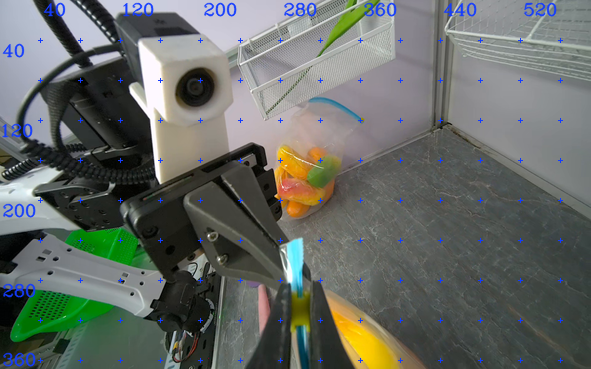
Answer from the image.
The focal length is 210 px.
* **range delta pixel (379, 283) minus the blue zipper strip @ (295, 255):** 30.0 cm
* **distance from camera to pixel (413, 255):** 40.1 cm
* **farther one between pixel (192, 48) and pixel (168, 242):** pixel (168, 242)
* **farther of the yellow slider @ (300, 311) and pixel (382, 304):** pixel (382, 304)
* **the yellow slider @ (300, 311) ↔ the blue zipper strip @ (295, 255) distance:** 2.0 cm
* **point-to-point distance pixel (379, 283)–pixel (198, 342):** 39.7 cm
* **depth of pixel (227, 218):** 11.5 cm
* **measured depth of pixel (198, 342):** 44.3 cm
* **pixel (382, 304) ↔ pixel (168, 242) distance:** 37.8 cm
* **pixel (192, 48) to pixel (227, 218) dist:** 7.7 cm
